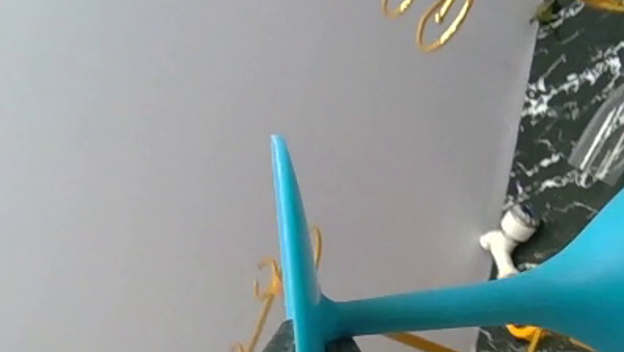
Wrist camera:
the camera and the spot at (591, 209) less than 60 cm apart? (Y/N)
N
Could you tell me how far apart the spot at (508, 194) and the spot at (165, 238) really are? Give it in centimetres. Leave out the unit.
44.4
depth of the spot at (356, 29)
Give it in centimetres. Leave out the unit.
84.8
